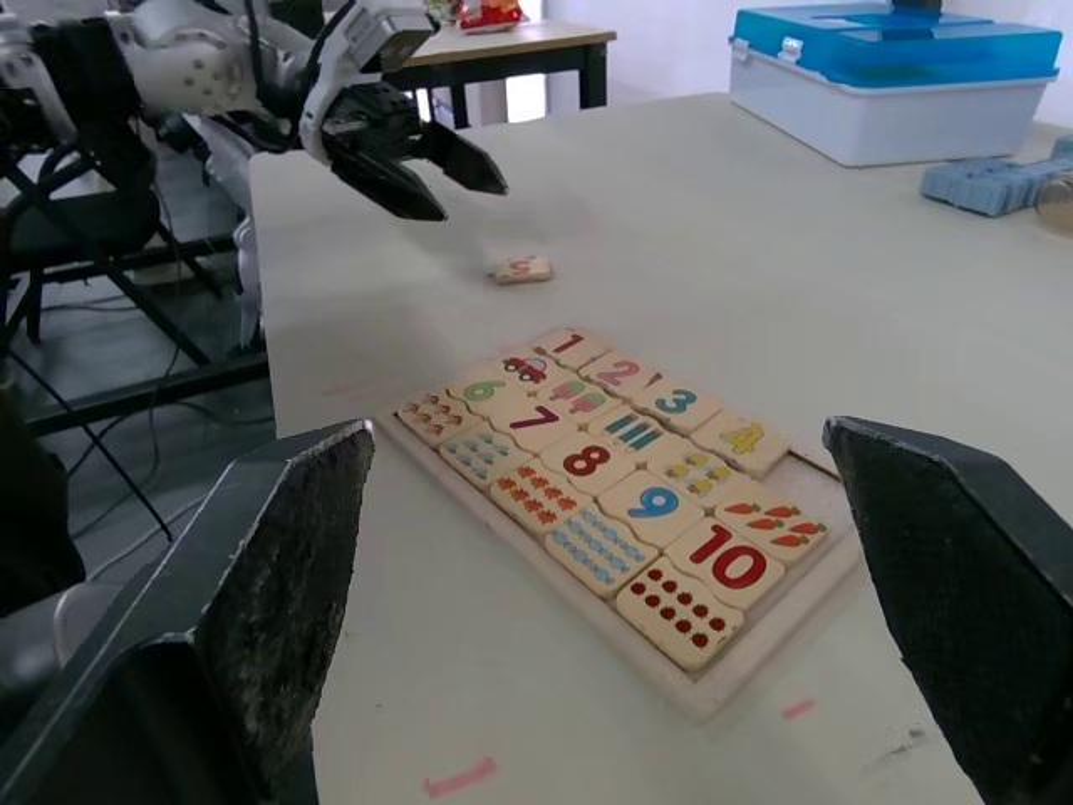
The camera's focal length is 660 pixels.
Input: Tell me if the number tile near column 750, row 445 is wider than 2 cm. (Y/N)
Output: Y.
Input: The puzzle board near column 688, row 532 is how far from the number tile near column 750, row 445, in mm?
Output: 59 mm.
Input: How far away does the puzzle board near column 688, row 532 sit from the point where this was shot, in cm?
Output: 24.4 cm.
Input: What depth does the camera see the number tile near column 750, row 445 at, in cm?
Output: 27.9 cm.
